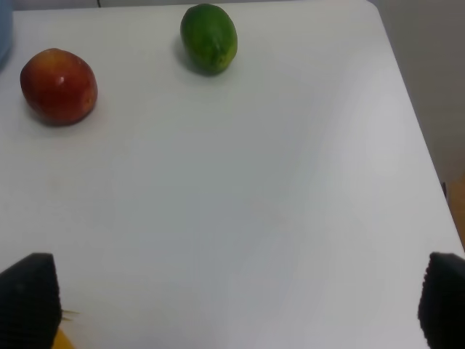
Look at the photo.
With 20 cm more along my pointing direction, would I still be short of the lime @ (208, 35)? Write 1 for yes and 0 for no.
1

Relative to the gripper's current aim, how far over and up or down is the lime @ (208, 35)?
2.7 cm left, 3.3 cm up.

